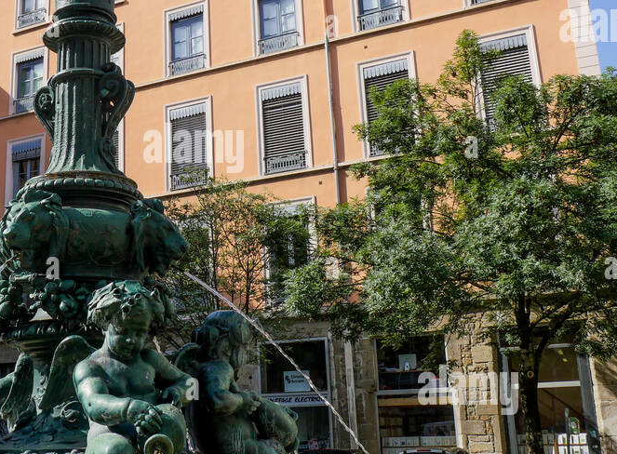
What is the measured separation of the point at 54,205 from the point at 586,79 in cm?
1259

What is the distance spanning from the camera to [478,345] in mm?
20956

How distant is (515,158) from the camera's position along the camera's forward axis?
1538 cm

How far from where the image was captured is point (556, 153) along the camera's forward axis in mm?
15011

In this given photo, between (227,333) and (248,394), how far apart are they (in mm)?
397

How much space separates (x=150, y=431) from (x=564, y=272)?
10333mm

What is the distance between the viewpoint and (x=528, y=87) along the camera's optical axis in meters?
15.3

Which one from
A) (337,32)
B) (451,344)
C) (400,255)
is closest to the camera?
(400,255)

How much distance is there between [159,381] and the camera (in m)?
4.29

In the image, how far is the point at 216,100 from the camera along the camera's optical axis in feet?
84.2

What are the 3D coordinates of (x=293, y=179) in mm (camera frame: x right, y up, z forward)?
(-483, 1461, 24177)

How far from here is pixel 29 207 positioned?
4.90 m

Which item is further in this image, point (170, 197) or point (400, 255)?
point (170, 197)

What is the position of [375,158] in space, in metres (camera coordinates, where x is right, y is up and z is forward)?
(1.81, 1.91, 22.42)

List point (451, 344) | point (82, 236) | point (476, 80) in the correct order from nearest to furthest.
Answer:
point (82, 236) < point (476, 80) < point (451, 344)

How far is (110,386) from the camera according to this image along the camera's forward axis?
396 centimetres

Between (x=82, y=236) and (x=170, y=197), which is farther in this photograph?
(x=170, y=197)

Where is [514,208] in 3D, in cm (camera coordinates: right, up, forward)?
(332, 31, 1360)

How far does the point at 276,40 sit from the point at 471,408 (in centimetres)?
1264

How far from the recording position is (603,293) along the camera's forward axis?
14.2m

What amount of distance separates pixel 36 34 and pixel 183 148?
8018 mm

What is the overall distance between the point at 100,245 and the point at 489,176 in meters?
10.8
